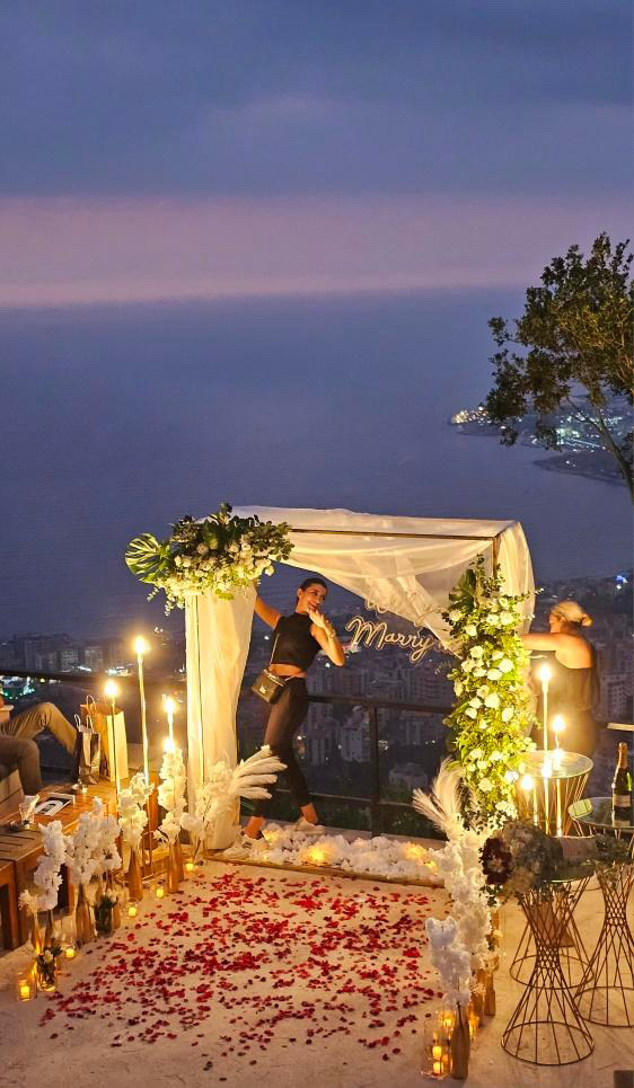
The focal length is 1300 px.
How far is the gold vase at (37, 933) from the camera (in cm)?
644.5
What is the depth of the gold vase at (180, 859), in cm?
759.0
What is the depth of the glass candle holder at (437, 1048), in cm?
555.5
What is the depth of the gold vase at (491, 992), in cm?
599.2
